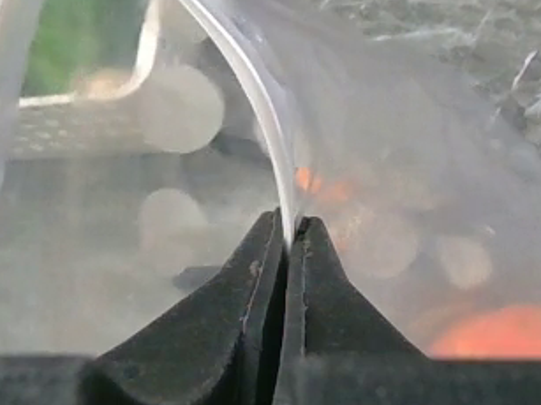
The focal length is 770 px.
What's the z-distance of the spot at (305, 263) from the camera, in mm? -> Roughly 116 millimetres.
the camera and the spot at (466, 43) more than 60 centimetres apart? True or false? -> False.
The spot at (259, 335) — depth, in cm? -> That's 9.0 centimetres.
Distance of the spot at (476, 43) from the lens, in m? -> Roughly 0.432 metres from the viewpoint.
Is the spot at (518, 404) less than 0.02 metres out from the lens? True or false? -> False.
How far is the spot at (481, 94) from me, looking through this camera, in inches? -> Roughly 16.4 inches.
